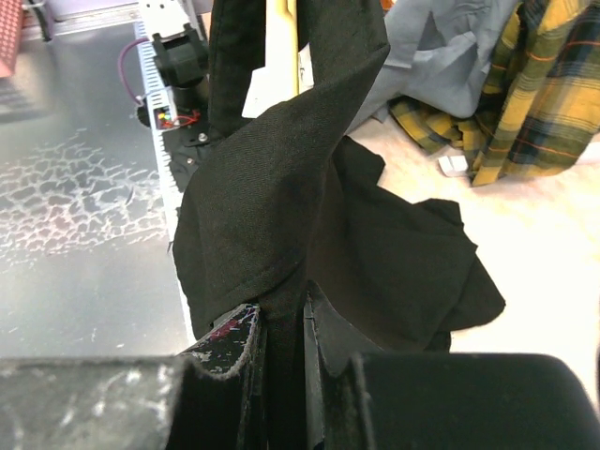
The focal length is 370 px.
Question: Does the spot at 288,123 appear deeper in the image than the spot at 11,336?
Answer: Nope.

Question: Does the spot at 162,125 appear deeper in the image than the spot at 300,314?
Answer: Yep.

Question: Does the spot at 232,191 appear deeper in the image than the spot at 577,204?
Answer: Nope.

